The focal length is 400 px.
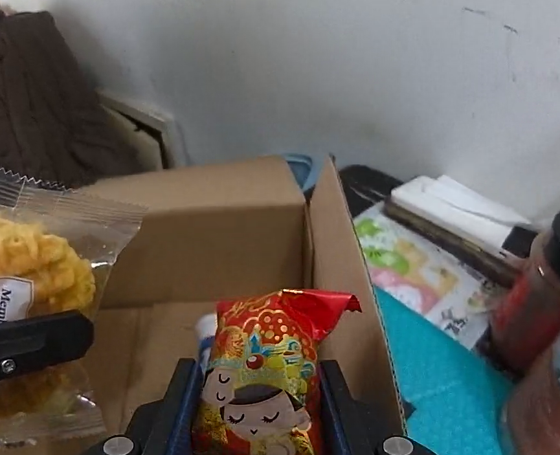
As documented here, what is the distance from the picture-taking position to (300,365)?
9.8cm

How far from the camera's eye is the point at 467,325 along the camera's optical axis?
10.59 inches

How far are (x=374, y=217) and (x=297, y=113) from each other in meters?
0.21

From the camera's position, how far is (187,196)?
0.779 ft

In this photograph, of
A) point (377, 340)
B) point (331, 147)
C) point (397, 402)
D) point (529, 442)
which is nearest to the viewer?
point (397, 402)

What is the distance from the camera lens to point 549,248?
0.20 metres

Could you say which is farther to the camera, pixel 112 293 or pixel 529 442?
pixel 112 293

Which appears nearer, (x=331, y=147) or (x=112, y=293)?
(x=112, y=293)

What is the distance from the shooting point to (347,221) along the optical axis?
0.516 ft

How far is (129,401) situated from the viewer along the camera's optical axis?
218mm

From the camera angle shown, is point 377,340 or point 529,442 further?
point 529,442

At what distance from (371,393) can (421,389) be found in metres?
0.14

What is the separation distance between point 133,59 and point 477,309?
786 millimetres

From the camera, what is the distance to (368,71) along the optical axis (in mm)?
392

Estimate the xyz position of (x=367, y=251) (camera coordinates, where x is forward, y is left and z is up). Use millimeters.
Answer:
(329, -73, -19)

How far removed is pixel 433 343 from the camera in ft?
0.84

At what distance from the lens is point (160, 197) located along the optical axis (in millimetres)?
245

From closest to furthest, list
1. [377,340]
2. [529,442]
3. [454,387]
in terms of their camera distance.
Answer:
[377,340] → [529,442] → [454,387]

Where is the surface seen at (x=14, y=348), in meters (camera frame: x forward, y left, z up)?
(0.099, 0.082, -0.036)

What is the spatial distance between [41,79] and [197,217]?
611 mm

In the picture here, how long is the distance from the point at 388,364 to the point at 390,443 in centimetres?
3.6

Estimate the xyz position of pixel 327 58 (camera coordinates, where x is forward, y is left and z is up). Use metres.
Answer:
(0.421, -0.055, 0.192)

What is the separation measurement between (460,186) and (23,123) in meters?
0.69
